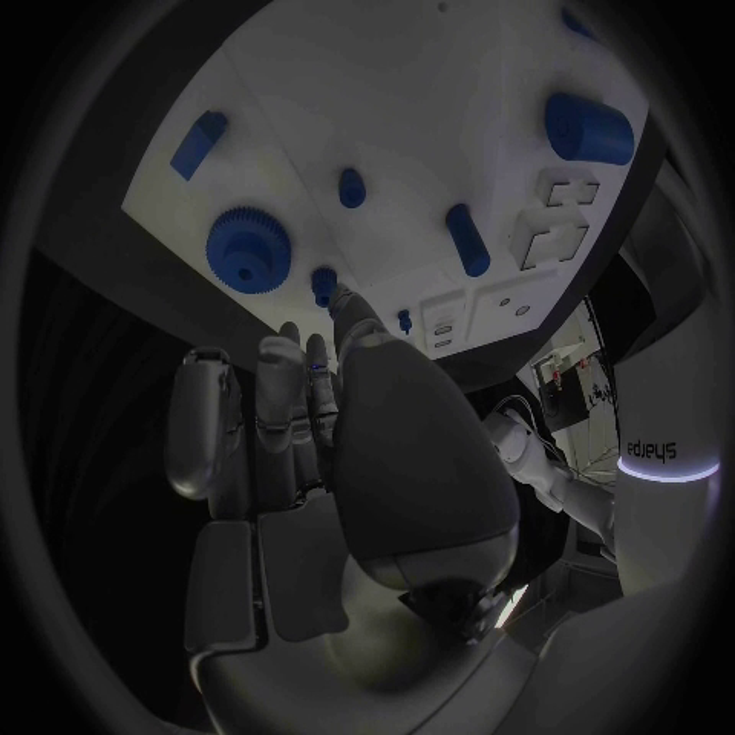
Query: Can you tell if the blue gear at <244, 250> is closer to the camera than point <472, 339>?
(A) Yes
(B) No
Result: A
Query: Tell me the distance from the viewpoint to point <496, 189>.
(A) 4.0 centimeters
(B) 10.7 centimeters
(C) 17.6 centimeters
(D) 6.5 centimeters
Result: B
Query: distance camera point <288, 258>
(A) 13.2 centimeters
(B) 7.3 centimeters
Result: A
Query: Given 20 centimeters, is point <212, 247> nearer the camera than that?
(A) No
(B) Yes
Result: B
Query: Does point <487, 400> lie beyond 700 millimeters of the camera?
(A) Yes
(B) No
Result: A
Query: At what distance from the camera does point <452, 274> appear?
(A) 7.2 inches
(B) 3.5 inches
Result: A
